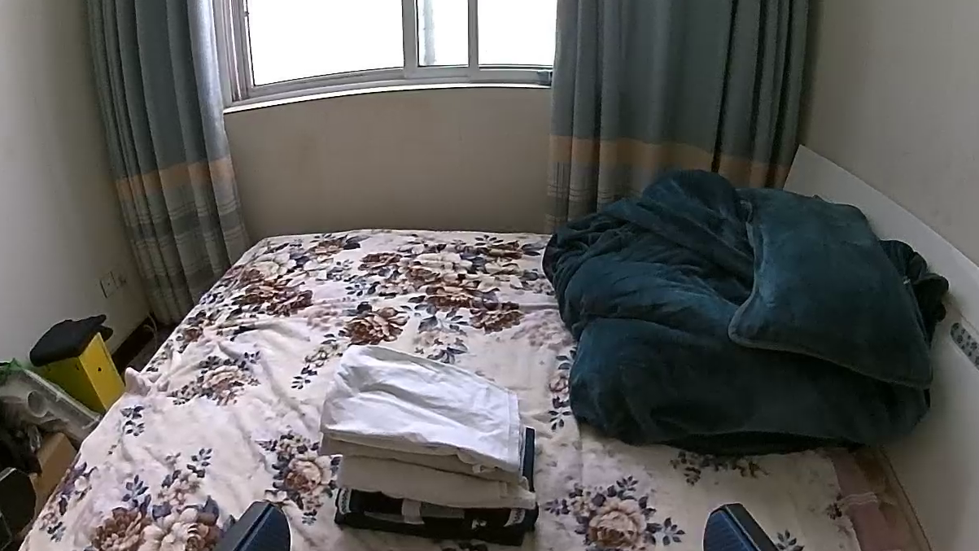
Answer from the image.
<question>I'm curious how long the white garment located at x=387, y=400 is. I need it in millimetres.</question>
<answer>326 millimetres</answer>
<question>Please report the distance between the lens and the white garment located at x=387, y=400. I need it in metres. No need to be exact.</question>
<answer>0.82 metres</answer>
